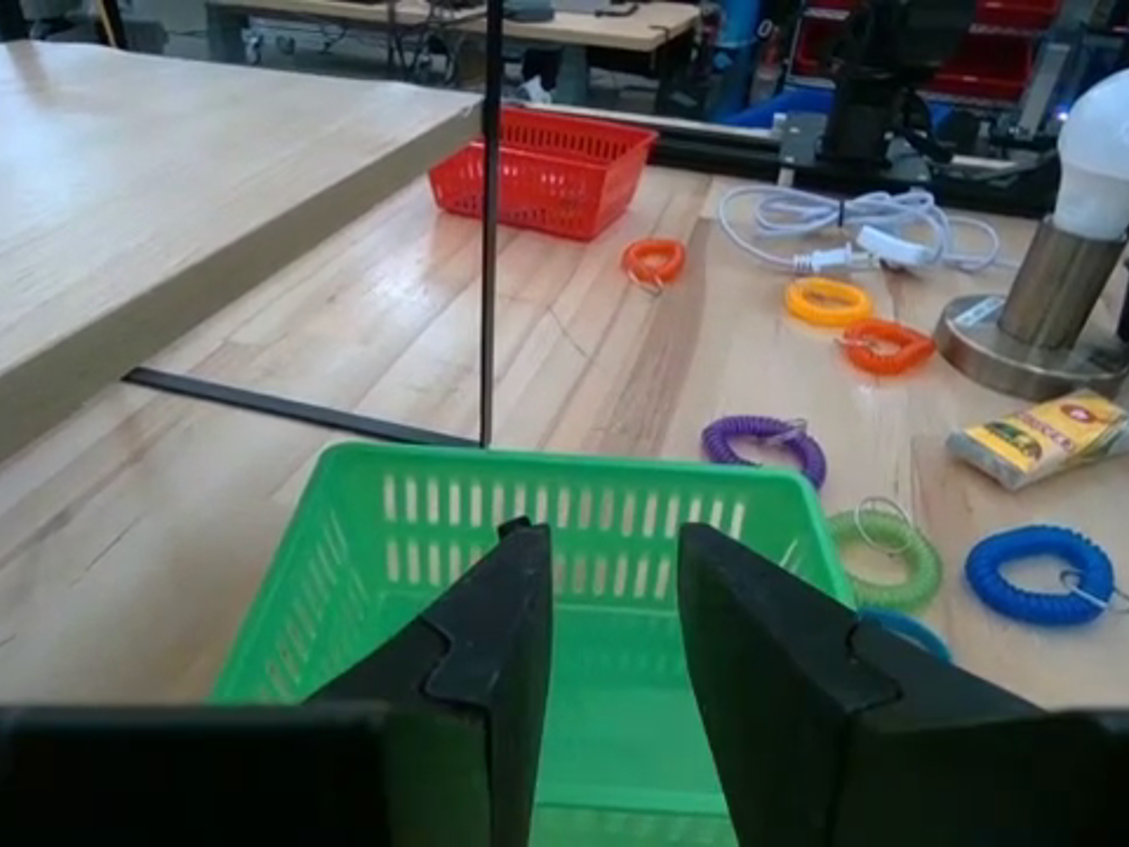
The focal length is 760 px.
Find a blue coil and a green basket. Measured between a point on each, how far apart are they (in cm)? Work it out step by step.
Blue coil: at (1047, 610), depth: about 27.0 cm
Green basket: at (405, 507), depth: about 25.0 cm
Offset in the image plane: about 22.9 cm
Depth offset = 27.0 - 25.0 = 2.0 cm
Distance = sqrt(offset in the image plane^2 + depth offset^2) = sqrt(22.9^2 + 2.0^2) = 23.0 cm
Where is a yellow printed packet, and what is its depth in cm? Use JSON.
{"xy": [1078, 427], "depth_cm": 34.5}
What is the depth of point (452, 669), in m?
0.07
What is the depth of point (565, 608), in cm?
26.8
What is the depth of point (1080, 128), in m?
0.36
